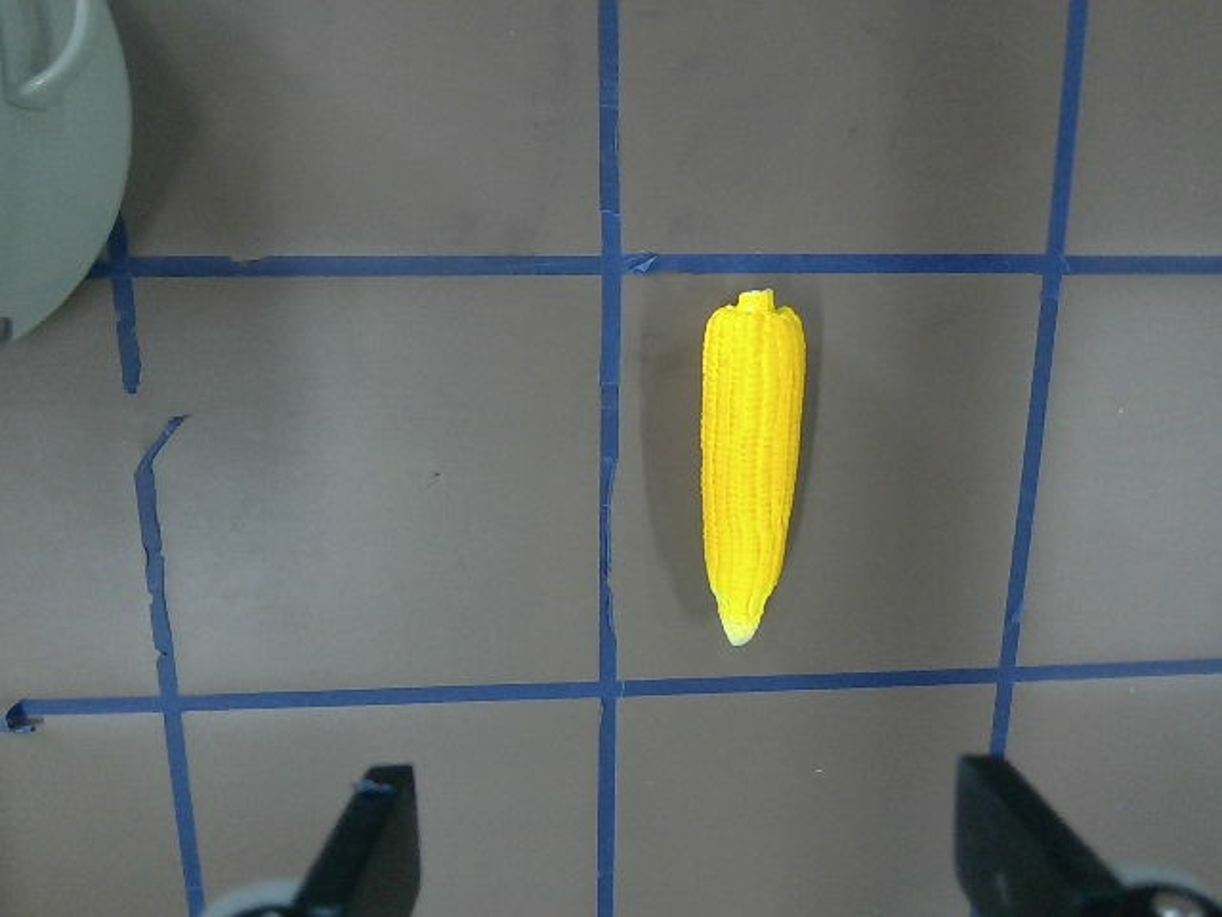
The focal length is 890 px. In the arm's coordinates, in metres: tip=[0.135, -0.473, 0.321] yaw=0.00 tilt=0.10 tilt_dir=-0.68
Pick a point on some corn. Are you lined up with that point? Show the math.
Corn: pixel (753, 339)
Where the gripper would land: (595, 471)
Error right in the picture ≈ 0.075 m
Error up in the picture ≈ 0.070 m
Picture right, in the arm's axes = (cos(yaw), sin(yaw)) = (cos(0.00), sin(0.00)) = (1.000, 0.000)
Picture up, in the arm's axes = (-sin(yaw), cos(yaw)) = (0.000, 1.000)
Move = error right × picture right + error up × picture up = 0.075 × (1.000, 0.000) + 0.070 × (0.000, 1.000) = (0.075, 0.070) m
Target = tip + move = (0.135, -0.473) + (0.075, 0.070) = (0.210, -0.403) m
Length of the move = √(0.075² + 0.070²) = 0.103 m
Lined up (within 0.02 m)? 0.103 ≥ 0.02, so no
